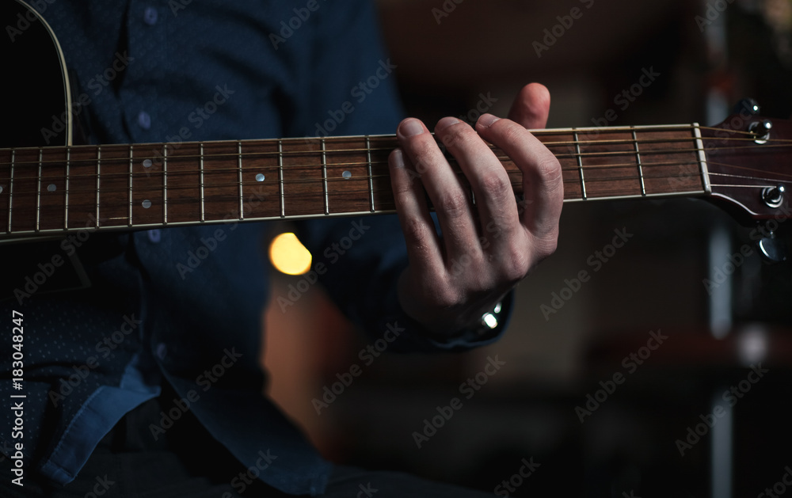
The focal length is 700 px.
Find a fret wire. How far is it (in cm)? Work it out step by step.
Location: (11, 190)
Endpoints: (9, 233), (13, 149)
Size in the image = √((13 - 9)² + (233 - 149)²) = 84 px
Physical size ≈ 5.3 cm
Distance from the camera = focal length · physical size / size in the image = 700 · 5.3 / 84 = 44.2 cm
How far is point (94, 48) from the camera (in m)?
0.519
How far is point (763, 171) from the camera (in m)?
0.473
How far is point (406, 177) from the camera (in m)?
0.442
